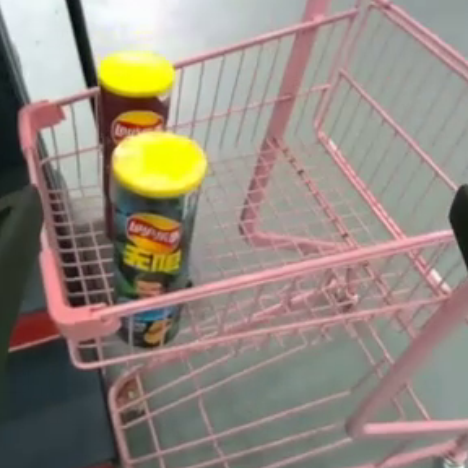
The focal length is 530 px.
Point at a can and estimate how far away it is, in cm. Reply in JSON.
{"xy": [137, 73], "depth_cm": 47.6}
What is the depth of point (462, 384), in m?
1.162
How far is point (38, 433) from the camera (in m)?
0.963
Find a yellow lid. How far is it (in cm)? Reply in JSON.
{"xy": [160, 163], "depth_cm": 37.2}
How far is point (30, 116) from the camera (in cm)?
58.9
